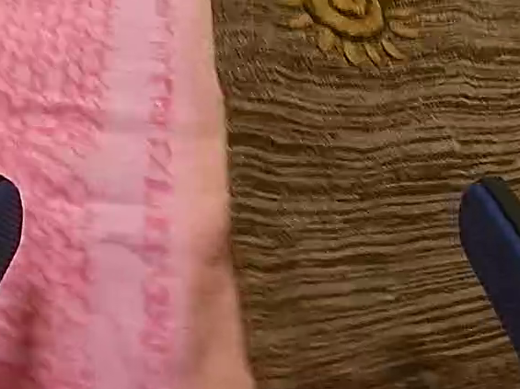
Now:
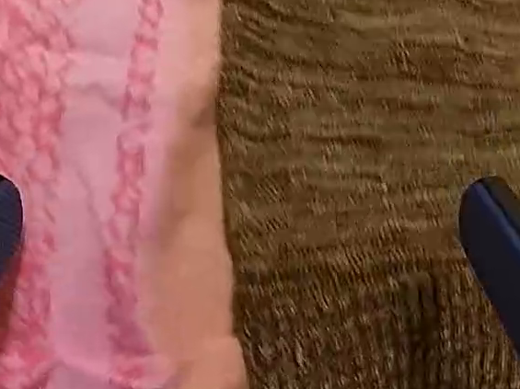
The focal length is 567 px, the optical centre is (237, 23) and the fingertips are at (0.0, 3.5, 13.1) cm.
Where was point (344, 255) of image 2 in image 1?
[355, 365]
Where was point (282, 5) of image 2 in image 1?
[283, 136]
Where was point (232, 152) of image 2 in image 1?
[246, 285]
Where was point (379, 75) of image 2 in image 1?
[381, 193]
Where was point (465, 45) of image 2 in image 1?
[462, 149]
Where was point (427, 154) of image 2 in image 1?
[430, 260]
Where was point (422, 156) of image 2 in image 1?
[426, 264]
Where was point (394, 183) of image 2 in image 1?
[399, 293]
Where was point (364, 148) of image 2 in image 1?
[370, 264]
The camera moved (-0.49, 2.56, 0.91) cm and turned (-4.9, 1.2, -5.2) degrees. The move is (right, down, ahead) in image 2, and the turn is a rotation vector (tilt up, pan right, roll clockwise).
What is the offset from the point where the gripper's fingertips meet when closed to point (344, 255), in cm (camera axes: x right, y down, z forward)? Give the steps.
In image 1: (355, 365)
Lens distortion: too large to triangulate
Depth ≈ 12.4 cm
Right of the camera ≈ 2.5 cm
Down from the camera ≈ 5.5 cm
From the fingertips = (right, down, depth) - fingertips = (2.5, 5.5, 12.4) - (0.0, 3.5, 13.1) = (2.5, 2.0, -0.7) cm
Between the fingers? maybe
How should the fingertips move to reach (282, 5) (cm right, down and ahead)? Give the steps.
In image 1: (283, 136)
Lens distortion: small
With the camera's turn undone = (283, 136) rotated by (4.9, -1.2, 5.2) degrees = (262, 89)
Disparity in y = 89 - 5 = 84 px
Pixels from centre = 89 - 23 = 66 px
Depth = (focal length × move down - pixels from centre × move ahead) / disparity = (567 × 2.56 - 66 × 0.91) / 84 = (1451.52 - 60.06) / 84 = 1391.46 / 84 = 16.6 cm
Right of the camera = (x - centre x) × depth / focal length = (282 - 237) × 16.6 / 567 = 1.3 cm
Down from the camera = (y - centre y) × depth / focal length = (5 - 23) × 16.6 / 567 = -0.5 cm
From the fingertips = (right, down, depth) - fingertips = (1.3, -0.5, 16.6) - (0.0, 3.5, 13.1) = (1.3, -4.0, 3.5) cm
Between the fingers? no
